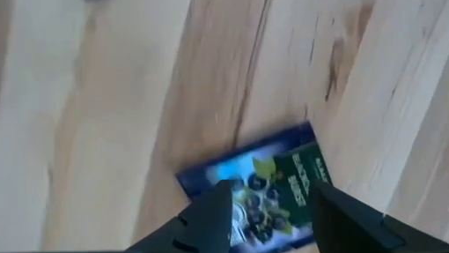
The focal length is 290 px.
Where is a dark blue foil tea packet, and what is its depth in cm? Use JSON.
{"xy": [273, 168], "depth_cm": 14.4}
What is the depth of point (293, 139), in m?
0.145
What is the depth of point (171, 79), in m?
0.146
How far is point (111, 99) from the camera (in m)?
0.148
